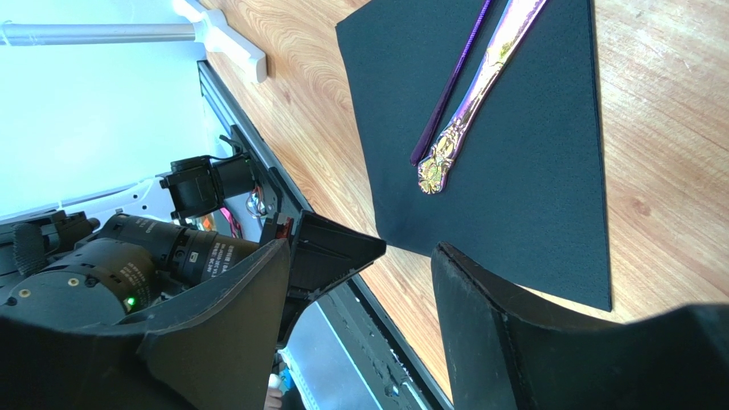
Q: What distance separates pixel (687, 40) from the camera? No need to be exact.
A: 13 cm
Q: depth from camera for pixel (527, 23)
No need to be exact.
A: 18 cm
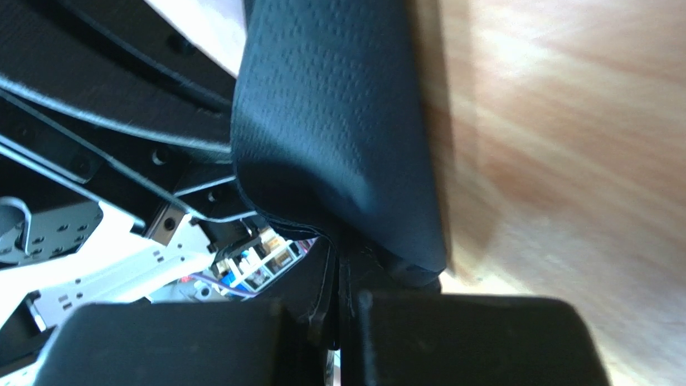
Q: What distance separates pixel (2, 229) from the camera? No need to be exact.
A: 20 cm
Q: depth from camera for pixel (447, 135)
No need to be exact.
A: 9 cm
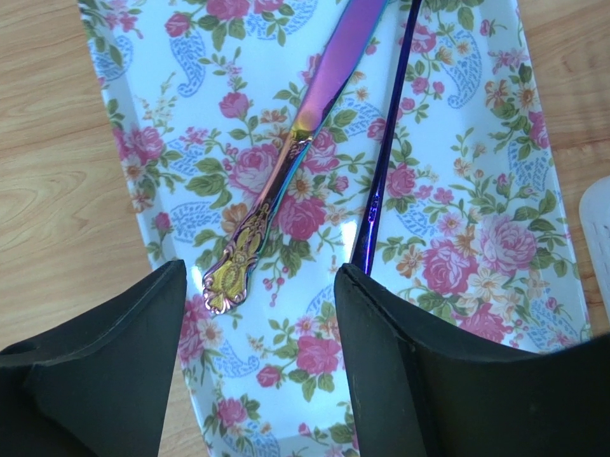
Q: What distance separates pixel (270, 327) from the camera? No need to be exact.
A: 24 cm
Q: depth from camera for pixel (384, 233)
No need to be exact.
A: 24 cm
